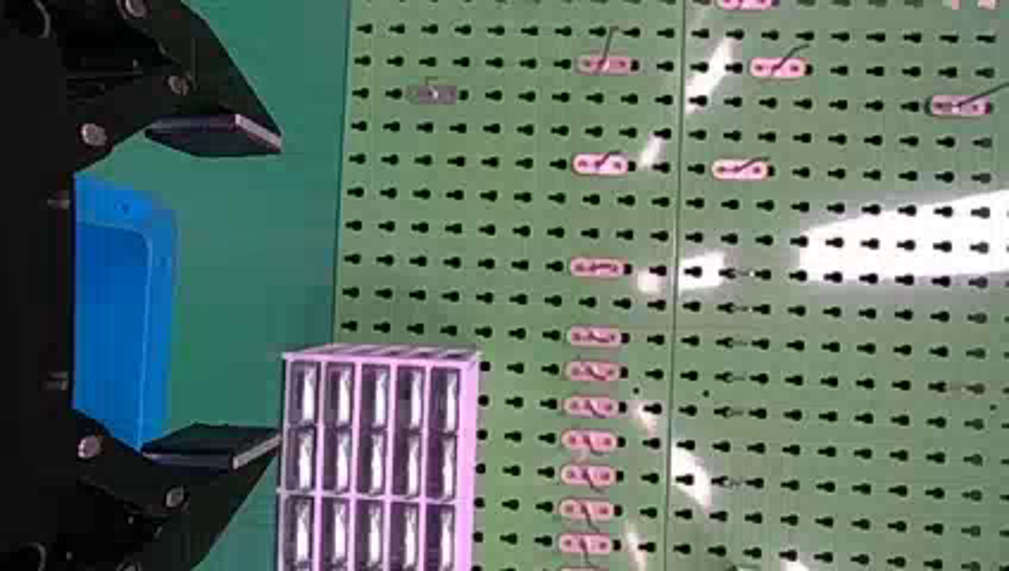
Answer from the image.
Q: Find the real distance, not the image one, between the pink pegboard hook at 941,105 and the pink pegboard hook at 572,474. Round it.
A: 74cm
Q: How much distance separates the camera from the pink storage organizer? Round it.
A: 59cm
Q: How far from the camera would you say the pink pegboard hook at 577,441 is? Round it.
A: 74cm
